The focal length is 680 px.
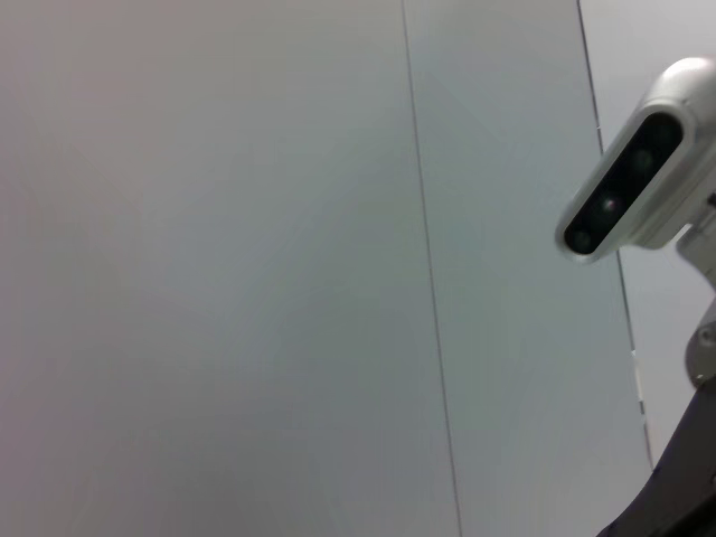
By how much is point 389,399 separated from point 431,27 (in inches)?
14.45

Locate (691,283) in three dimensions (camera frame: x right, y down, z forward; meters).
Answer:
(0.420, 0.015, 0.847)

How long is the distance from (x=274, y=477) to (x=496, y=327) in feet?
0.987

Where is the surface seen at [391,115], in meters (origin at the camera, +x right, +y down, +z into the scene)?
(0.035, -0.137, 0.599)

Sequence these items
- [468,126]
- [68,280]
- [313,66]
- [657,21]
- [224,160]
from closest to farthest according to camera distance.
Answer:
[68,280], [224,160], [313,66], [468,126], [657,21]

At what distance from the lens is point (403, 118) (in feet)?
2.006

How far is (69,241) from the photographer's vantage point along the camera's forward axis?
0.378 meters

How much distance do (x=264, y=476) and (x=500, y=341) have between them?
12.19 inches

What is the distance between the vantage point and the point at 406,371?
0.558m

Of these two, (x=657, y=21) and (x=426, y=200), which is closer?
(x=426, y=200)

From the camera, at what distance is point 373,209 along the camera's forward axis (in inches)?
22.10

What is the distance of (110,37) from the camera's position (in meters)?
0.416

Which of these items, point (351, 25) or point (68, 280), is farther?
point (351, 25)

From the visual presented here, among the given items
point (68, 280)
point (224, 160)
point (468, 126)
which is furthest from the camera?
point (468, 126)

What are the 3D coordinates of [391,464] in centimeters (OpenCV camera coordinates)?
(3.1, 14.9, 52.7)

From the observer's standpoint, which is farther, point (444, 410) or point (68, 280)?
point (444, 410)

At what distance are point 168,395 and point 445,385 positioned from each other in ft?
0.883

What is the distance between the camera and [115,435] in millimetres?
378

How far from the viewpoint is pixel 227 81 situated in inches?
18.70

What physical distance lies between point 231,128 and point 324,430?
0.727ft

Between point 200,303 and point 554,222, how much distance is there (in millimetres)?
492

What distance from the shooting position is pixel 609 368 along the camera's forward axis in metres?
0.829

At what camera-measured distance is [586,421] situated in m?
0.766
